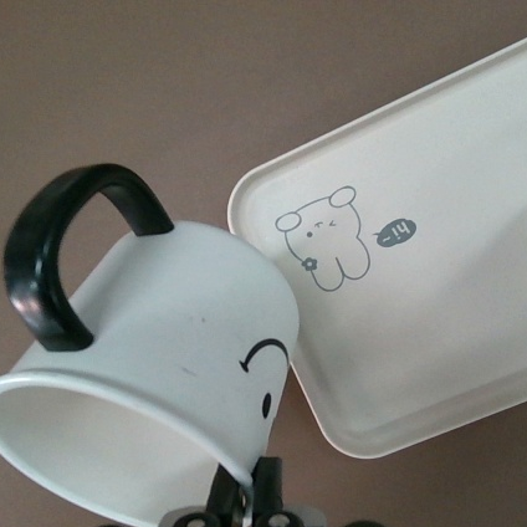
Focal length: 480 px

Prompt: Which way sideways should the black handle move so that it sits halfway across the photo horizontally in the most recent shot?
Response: right

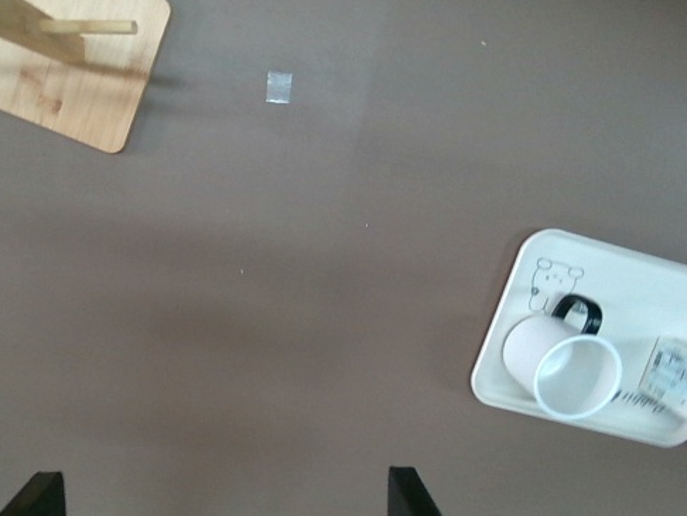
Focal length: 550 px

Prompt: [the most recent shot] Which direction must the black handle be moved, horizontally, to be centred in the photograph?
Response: left

